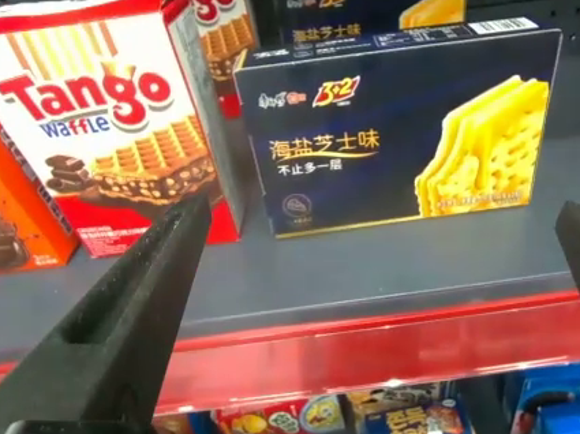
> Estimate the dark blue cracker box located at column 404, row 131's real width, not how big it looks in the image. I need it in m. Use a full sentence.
The width of the dark blue cracker box located at column 404, row 131 is 0.097m.
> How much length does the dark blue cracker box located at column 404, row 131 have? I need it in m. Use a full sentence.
The maximum extent of the dark blue cracker box located at column 404, row 131 is roughly 0.148m.
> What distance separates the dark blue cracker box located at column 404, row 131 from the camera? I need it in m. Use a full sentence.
The image puts the dark blue cracker box located at column 404, row 131 at a depth of 0.223m.
